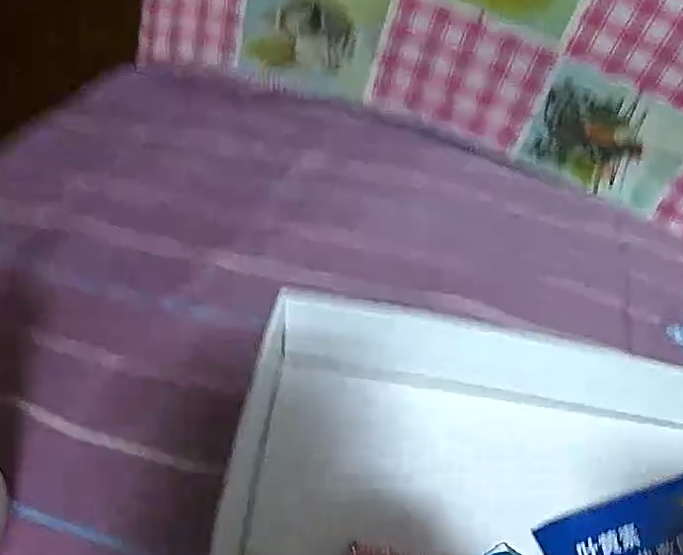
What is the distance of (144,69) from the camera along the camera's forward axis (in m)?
0.528

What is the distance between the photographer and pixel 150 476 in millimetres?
226

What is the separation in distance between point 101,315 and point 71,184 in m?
0.139

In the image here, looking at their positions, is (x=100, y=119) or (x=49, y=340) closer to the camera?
(x=49, y=340)

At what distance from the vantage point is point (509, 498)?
0.228 meters

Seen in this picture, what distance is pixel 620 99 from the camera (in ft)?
1.292

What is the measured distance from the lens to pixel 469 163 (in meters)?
0.458

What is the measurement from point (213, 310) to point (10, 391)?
0.110 meters

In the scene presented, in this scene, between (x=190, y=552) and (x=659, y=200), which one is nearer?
(x=190, y=552)

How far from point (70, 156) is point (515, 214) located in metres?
0.326

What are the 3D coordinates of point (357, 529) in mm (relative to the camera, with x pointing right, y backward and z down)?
(4, -213, 93)

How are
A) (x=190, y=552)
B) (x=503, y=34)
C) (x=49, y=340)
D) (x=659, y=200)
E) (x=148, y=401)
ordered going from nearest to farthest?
(x=190, y=552) → (x=148, y=401) → (x=49, y=340) → (x=503, y=34) → (x=659, y=200)

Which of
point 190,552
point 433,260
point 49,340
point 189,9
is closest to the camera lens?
point 190,552

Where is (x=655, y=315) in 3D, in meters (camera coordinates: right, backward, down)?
(0.197, -0.347, 0.018)

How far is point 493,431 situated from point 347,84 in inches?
12.92

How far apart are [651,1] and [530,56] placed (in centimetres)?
9.7

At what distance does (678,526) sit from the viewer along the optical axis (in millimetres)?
214

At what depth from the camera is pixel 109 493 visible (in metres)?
0.218

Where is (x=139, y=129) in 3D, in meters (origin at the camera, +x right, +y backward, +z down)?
(-0.161, -0.449, -0.120)

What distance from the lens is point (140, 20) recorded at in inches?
19.93

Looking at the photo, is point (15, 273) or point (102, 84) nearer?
point (15, 273)

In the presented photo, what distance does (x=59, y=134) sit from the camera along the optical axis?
440 millimetres

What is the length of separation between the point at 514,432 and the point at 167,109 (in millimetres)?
382
